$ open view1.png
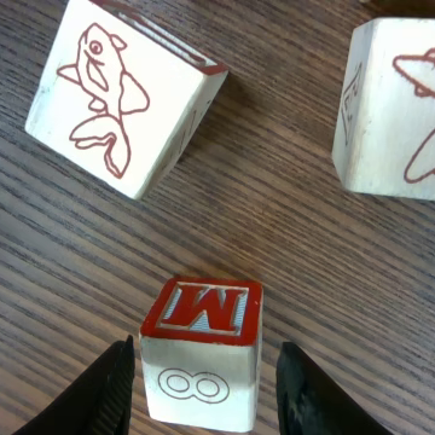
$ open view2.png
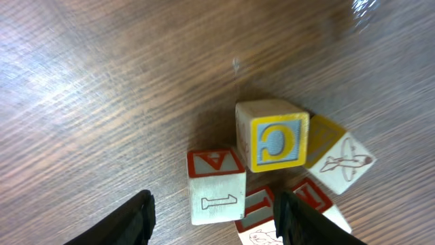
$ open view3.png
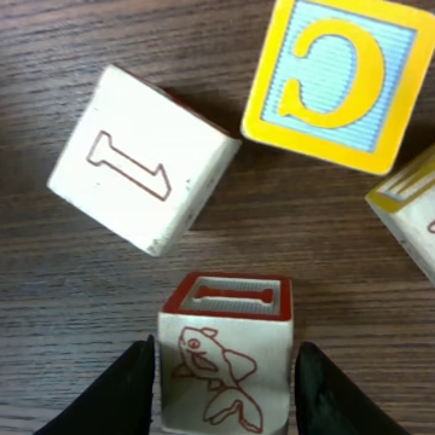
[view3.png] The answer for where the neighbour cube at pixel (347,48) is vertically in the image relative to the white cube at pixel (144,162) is up.
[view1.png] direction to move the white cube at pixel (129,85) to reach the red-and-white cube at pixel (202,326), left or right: right
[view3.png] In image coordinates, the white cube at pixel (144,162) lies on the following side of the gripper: left.
